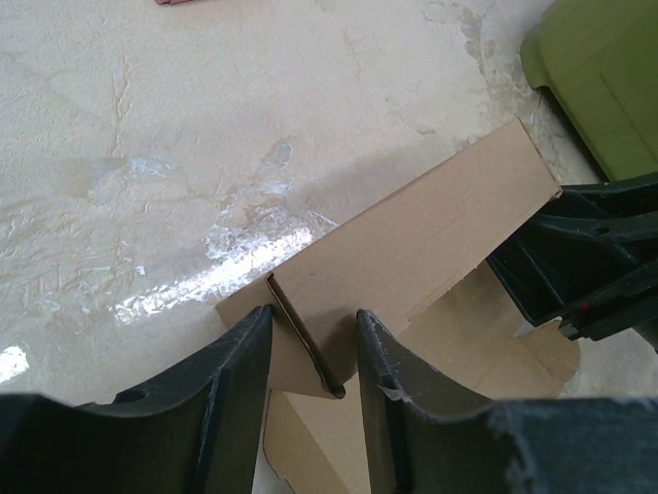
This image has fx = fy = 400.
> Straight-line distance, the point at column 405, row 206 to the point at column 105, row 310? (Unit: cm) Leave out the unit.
15.1
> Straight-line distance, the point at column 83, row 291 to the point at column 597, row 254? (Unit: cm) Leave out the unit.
25.5
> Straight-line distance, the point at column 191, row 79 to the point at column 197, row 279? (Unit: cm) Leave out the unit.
12.3
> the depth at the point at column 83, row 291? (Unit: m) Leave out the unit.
0.191
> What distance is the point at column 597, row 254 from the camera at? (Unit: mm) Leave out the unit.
202
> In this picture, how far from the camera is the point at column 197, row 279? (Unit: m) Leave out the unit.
0.216
